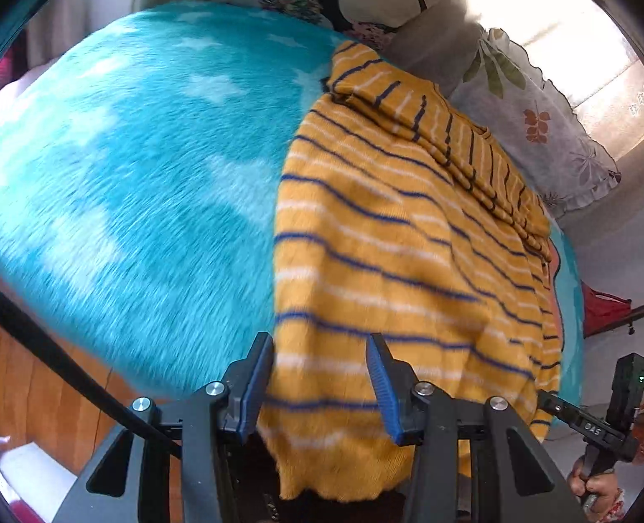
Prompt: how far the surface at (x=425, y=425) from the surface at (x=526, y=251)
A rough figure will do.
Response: 340 mm

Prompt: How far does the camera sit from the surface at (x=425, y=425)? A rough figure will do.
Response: 58 mm

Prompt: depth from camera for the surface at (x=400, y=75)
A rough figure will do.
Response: 293 mm

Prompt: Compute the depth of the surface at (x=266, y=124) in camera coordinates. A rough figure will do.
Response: 179 mm

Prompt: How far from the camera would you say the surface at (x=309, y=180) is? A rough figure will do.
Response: 153 mm

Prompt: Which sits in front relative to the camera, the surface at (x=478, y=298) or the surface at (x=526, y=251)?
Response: the surface at (x=478, y=298)

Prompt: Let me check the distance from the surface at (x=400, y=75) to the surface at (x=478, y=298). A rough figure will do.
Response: 333 mm

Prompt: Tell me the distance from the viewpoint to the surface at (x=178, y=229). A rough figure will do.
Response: 127 mm

